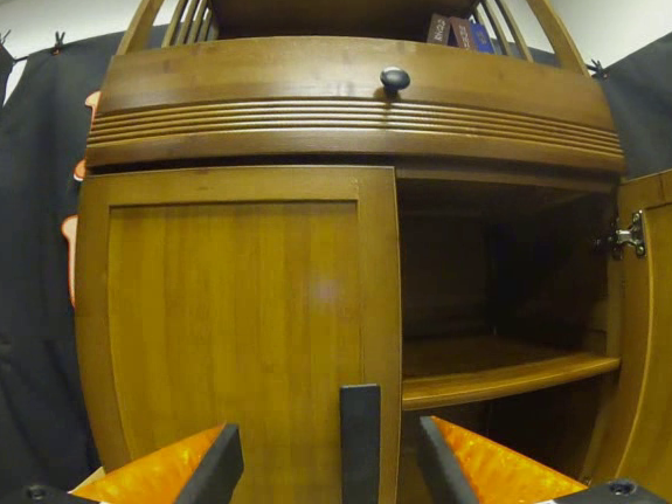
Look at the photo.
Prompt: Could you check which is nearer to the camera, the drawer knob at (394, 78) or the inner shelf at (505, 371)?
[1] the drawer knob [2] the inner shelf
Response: [1]

